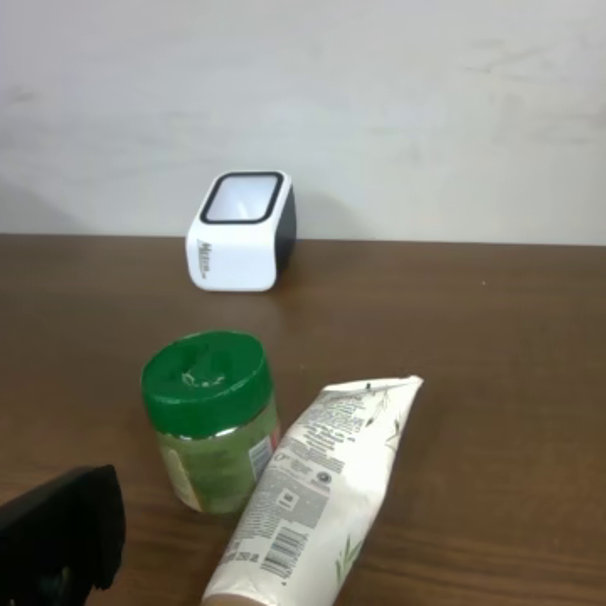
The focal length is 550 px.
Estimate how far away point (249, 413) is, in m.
0.28
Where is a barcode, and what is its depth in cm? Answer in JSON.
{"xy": [275, 547], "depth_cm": 23.4}
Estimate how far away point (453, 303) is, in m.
0.51
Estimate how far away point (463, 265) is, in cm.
57.7
